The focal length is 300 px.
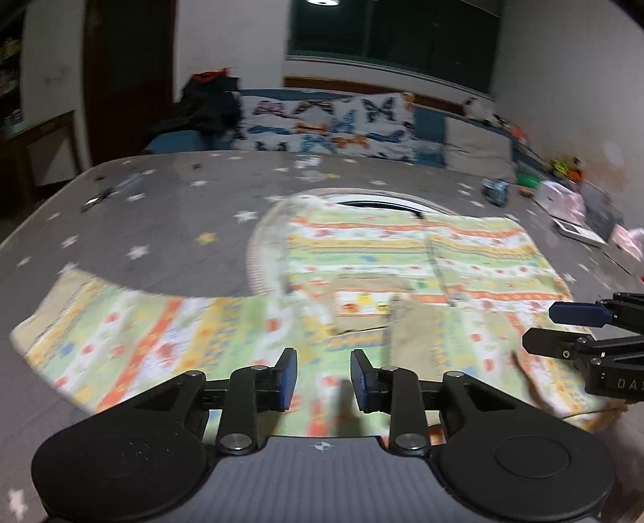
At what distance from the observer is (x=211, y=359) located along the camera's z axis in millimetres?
178

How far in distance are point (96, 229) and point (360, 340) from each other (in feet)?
1.117

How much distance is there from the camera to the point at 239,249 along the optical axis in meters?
0.280

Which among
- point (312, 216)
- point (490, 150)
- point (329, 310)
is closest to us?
point (329, 310)

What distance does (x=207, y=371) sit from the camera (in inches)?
6.72

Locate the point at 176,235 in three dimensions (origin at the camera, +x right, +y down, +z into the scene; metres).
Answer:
(-0.157, -0.051, 0.291)

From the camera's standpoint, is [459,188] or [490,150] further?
[490,150]

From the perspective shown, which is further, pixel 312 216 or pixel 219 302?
pixel 312 216

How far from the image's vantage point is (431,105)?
1.981m

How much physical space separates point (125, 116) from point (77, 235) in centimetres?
223.6

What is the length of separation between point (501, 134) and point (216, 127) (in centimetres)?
201.8

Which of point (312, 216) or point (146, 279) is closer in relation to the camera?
point (146, 279)

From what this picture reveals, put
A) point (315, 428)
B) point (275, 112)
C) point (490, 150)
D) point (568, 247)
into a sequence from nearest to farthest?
point (315, 428)
point (568, 247)
point (275, 112)
point (490, 150)

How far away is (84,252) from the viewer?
25.5 centimetres

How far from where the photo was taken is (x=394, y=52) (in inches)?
82.12

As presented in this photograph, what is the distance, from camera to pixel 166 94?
1.615 meters

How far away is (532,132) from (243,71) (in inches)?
92.05

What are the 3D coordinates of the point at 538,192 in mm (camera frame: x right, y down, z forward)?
(496, -213, 539)

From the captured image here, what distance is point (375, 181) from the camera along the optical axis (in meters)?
0.464

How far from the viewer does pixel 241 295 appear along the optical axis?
0.233m

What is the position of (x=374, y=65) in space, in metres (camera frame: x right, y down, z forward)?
(0.436, -1.866, 2.036)

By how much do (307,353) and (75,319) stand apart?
18.9 centimetres

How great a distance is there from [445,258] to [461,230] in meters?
0.089
